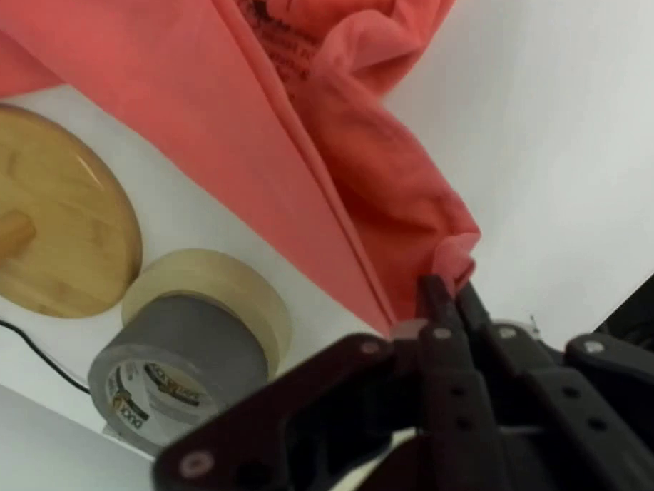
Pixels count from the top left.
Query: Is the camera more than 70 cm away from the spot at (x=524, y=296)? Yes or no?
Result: no
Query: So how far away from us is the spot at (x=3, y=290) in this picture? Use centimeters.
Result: 40.8 cm
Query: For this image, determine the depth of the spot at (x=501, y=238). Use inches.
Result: 11.2 in
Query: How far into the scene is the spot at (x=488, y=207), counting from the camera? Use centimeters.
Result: 27.7 cm
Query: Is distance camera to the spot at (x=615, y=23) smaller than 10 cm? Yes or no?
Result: no
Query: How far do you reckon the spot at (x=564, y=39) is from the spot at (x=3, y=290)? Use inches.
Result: 16.3 in
